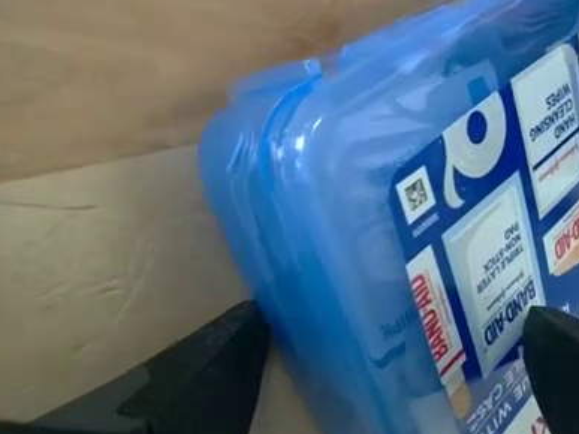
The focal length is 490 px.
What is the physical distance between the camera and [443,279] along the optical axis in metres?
0.110

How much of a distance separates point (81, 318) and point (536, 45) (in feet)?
0.414

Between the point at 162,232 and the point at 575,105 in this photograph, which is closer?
the point at 162,232

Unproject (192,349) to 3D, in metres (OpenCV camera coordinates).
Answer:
(-0.016, 0.022, 0.081)

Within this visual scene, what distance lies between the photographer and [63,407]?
0.064 m

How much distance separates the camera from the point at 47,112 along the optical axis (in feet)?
0.274

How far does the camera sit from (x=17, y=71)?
0.266ft

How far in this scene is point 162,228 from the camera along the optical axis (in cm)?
9.4

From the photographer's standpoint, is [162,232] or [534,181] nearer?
[162,232]

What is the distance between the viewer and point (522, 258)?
4.89 inches

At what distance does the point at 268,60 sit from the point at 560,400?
0.090m

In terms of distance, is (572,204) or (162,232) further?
(572,204)

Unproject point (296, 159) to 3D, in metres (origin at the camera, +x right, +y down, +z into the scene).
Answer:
(0.002, -0.011, 0.091)

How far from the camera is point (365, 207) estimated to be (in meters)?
0.099

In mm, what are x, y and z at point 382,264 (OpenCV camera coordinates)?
(20, 10, 101)

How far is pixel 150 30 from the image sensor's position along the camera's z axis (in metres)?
0.092

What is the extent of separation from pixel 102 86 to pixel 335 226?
4.8 centimetres

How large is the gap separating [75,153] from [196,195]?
0.072ft

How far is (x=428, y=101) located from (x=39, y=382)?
0.094 metres

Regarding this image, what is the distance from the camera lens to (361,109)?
99 mm

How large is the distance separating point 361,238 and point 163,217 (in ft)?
0.126
